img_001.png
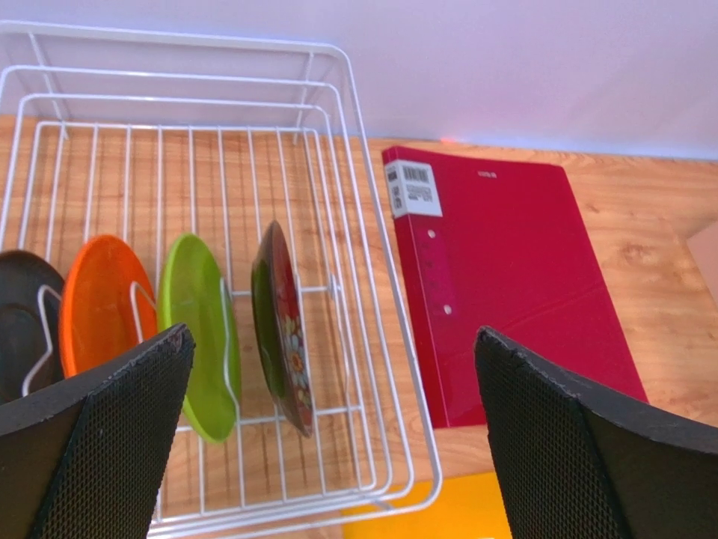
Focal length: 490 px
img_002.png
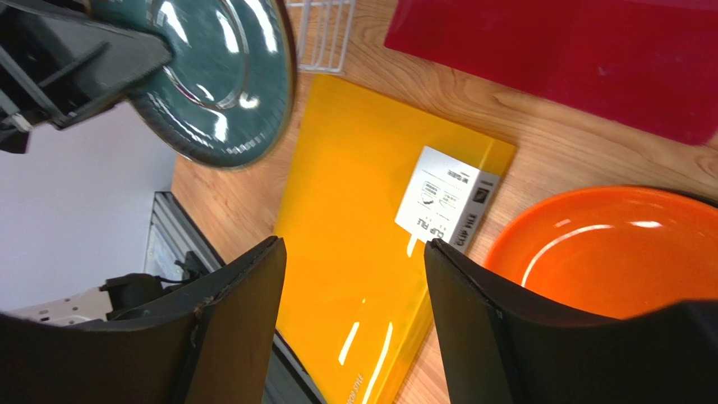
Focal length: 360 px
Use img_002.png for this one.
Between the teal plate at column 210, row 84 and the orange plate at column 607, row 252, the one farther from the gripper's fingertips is the orange plate.
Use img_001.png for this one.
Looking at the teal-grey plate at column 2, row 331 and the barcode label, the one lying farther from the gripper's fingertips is the barcode label.
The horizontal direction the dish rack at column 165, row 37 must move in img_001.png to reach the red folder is right.
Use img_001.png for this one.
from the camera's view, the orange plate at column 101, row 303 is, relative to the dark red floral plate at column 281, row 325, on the left.
